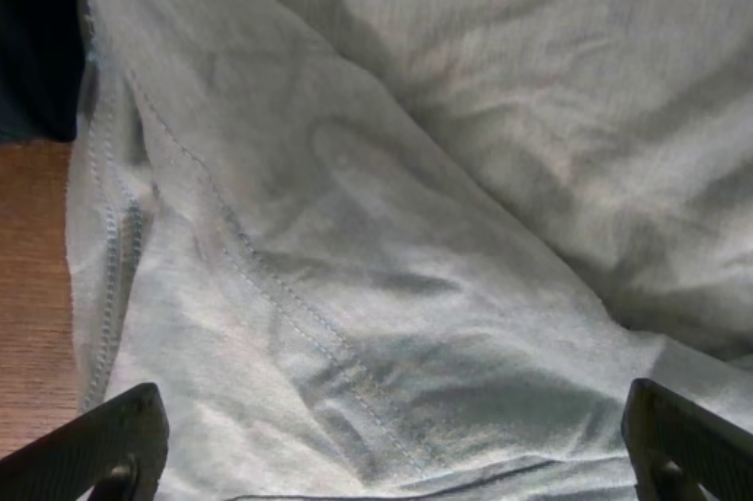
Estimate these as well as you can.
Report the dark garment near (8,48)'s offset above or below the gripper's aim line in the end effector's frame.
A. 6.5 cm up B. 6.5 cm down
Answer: A. 6.5 cm up
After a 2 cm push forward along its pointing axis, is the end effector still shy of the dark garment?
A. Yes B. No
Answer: A. Yes
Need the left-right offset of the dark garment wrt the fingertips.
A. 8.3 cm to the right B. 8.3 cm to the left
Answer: B. 8.3 cm to the left
